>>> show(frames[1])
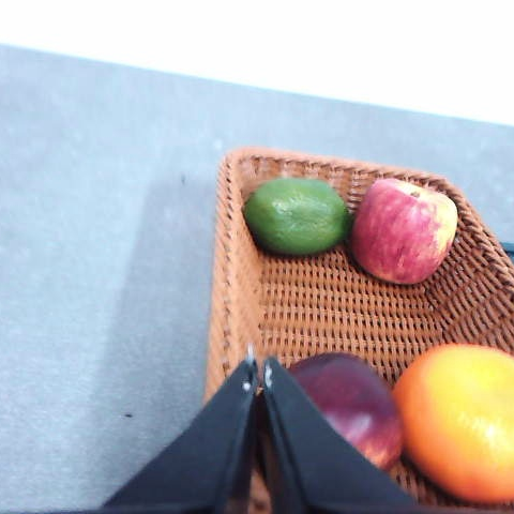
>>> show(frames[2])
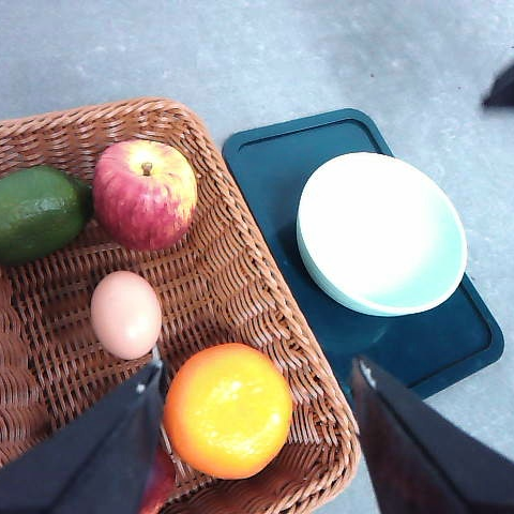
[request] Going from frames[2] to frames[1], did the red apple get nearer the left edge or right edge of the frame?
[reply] right edge
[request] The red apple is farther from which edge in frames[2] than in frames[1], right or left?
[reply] right
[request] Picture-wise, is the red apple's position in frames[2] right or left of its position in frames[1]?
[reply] left
